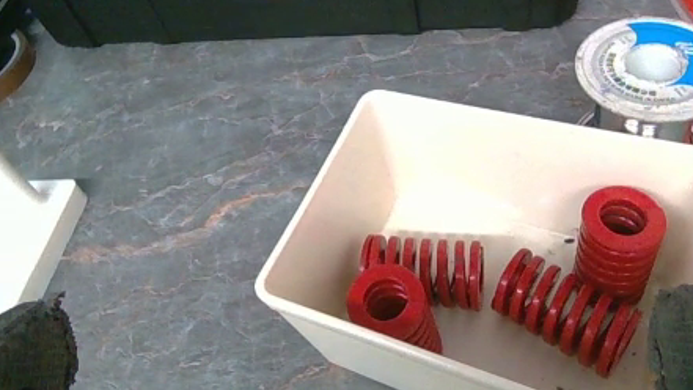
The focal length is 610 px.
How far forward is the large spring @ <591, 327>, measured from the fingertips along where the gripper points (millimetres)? 98
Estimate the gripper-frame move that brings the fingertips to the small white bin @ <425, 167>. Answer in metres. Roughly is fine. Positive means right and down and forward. [0.04, 0.08, 0.18]
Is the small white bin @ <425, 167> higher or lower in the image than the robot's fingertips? higher
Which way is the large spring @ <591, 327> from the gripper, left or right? right
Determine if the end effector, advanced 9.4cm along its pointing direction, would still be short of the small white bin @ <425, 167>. yes
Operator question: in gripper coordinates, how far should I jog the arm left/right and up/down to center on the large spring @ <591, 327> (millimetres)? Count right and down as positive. [92, 99]
